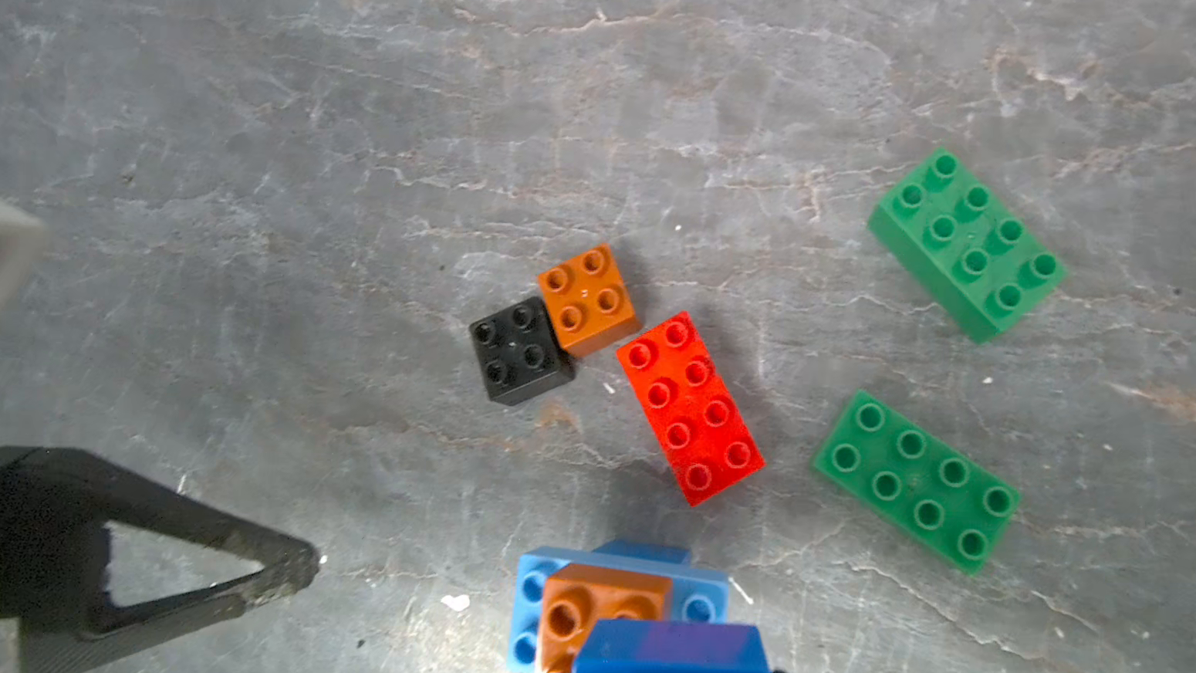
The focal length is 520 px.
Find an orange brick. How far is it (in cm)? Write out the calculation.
Pixel: (585, 295)
Endpoints: (550, 318), (623, 287)
Apparent size = sqrt((623 - 550)^2 + (318 - 287)^2) = 79 px
Physical size: about 3.1 cm
Distance from the camera = focal length * physical size / apparent size = 520 * 3.1 / 79 = 20.4 cm
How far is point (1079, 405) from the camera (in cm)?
19.7
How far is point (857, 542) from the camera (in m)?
0.200
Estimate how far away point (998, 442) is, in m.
0.199
